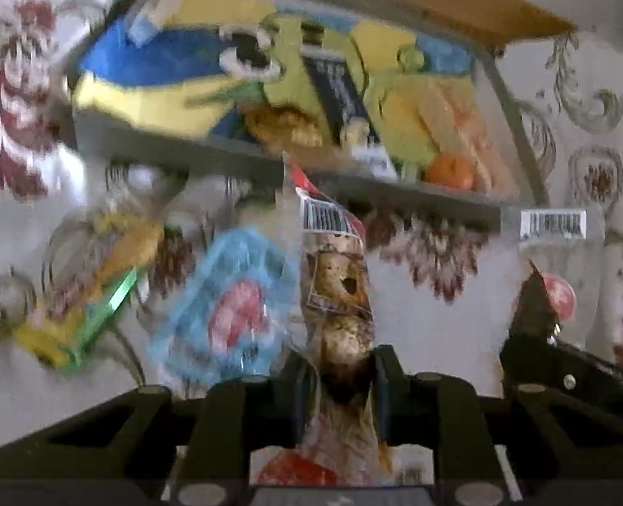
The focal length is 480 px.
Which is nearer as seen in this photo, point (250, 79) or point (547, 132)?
point (250, 79)

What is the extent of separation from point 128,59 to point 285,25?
0.564 ft

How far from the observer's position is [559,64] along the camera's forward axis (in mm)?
419

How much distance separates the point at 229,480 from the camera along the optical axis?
6.4cm

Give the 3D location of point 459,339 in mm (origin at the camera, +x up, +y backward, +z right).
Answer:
(-61, -315, 103)

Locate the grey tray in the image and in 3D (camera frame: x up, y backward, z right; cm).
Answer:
(184, 150), at (6.4, -28.6, -8.1)

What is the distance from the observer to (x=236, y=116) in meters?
0.343

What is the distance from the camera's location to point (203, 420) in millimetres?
83

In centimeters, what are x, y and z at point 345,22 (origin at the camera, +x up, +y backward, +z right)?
(24.0, -44.9, 3.3)

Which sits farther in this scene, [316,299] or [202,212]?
[202,212]

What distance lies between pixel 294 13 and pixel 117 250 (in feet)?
1.037

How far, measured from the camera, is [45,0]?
0.926 ft

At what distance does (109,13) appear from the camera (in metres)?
0.327

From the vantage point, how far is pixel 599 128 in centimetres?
38.7

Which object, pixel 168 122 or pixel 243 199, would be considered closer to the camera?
pixel 243 199

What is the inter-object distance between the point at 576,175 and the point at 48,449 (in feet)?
1.452

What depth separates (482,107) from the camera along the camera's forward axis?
441 millimetres

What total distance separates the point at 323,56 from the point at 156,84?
162 mm
